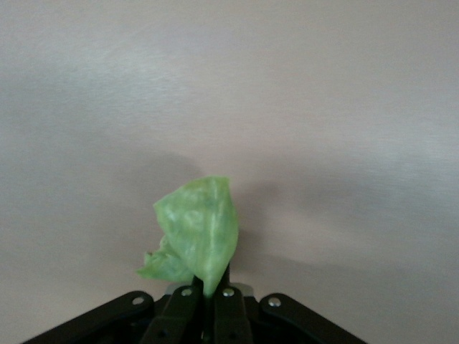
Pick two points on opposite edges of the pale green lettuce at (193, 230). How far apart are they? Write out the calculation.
True size ≈ 5.3 cm
Edges: (181, 281), (207, 177)
Size in the image = √((207 − 181)² + (281 − 177)²) = 107 px
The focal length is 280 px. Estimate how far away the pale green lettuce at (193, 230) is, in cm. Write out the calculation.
Depth = focal length × true size ÷ size in the image = 280 × 5.3 ÷ 107 = 13.9 cm
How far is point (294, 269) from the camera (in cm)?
16.8
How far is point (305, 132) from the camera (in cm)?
15.5
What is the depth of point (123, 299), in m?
0.114
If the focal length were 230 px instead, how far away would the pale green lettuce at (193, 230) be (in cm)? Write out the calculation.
Depth = focal length × true size ÷ size in the image = 230 × 5.3 ÷ 107 = 11.4 cm
